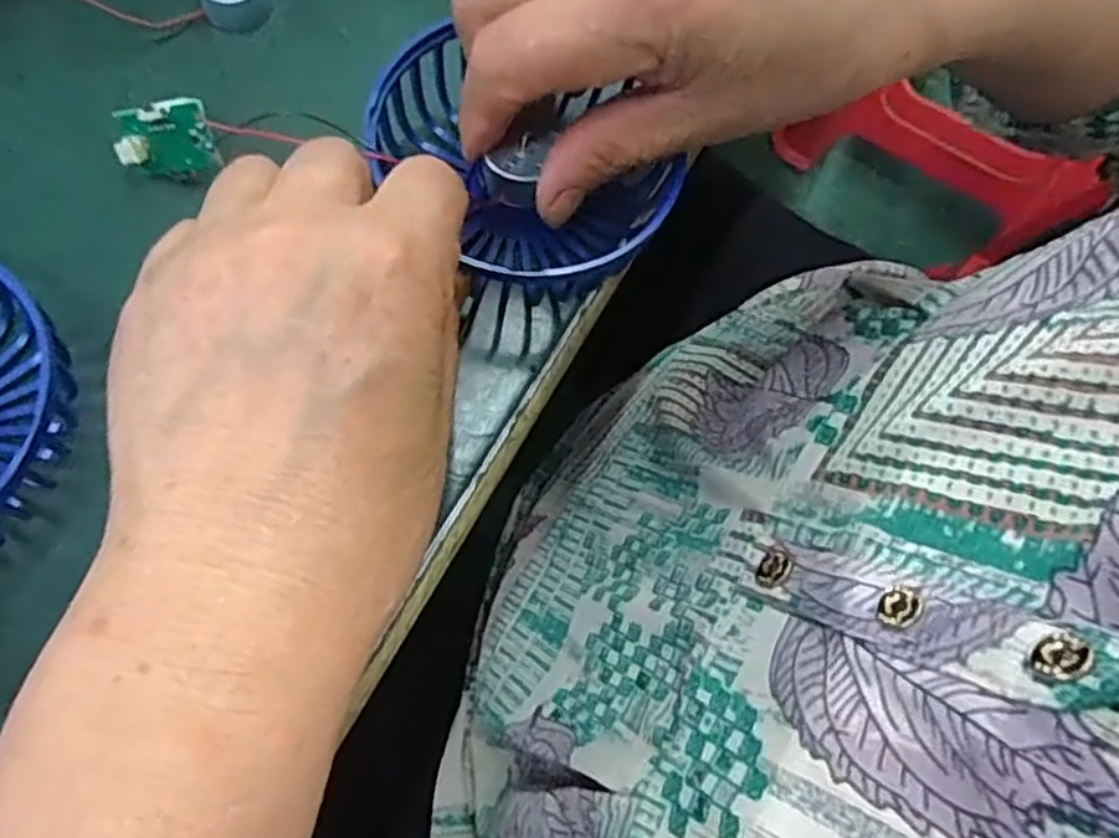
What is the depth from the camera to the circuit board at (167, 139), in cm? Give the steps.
Edges: (113, 147), (217, 147)
True size across the line of sight ≈ 3.1 cm
Apparent size = 217 − 113 = 104 px
Focal length ≈ 800 px
Distance from the camera = focal length × true size / apparent size = 800 × 3.1 / 104 = 23.8 cm
